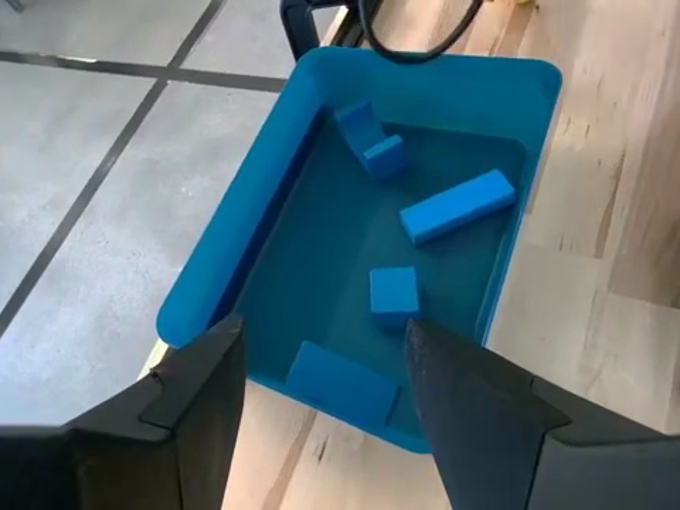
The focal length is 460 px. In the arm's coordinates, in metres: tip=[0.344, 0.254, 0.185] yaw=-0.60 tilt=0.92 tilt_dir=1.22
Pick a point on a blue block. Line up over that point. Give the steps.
Blue block: pixel (478, 197)
Spot straight below the gripper: (417, 451)
Error right in the image ≈ 0.064 m
Error up in the image ≈ 0.156 m
Image right, in the arm's axes = (cos(yaw), sin(yaw)) = (cos(-0.60), sin(-0.60)) = (0.825, -0.565)
Image up, in the arm's axes = (-sin(yaw), cos(yaw)) = (0.565, 0.825)
Move = error right × image right + error up × image up = 0.064 × (0.825, -0.565) + 0.156 × (0.565, 0.825) = (0.141, 0.093) m
Target = tip + move = (0.344, 0.254) + (0.141, 0.093) = (0.485, 0.347) m
Distance to move = √(0.141² + 0.093²) = 0.169 m
Already lined up (within 0.02 m)? 0.169 ≥ 0.02, so no
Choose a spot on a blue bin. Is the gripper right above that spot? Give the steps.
Blue bin: pixel (305, 228)
Spot straight below the gripper: (417, 451)
Error right in the image ≈ -0.062 m
Error up in the image ≈ 0.166 m
Image right, in the arm's axes = (cos(yaw), sin(yaw)) = (cos(-0.60), sin(-0.60)) = (0.825, -0.565)
Image up, in the arm's axes = (-sin(yaw), cos(yaw)) = (0.565, 0.825)
Move = error right × image right + error up × image up = -0.062 × (0.825, -0.565) + 0.166 × (0.565, 0.825) = (0.043, 0.172) m
Target = tip + move = (0.344, 0.254) + (0.043, 0.172) = (0.387, 0.426) m
Distance to move = √(0.043² + 0.172²) = 0.177 m
Lined up (within 0.02 m)? 0.177 ≥ 0.02, so no
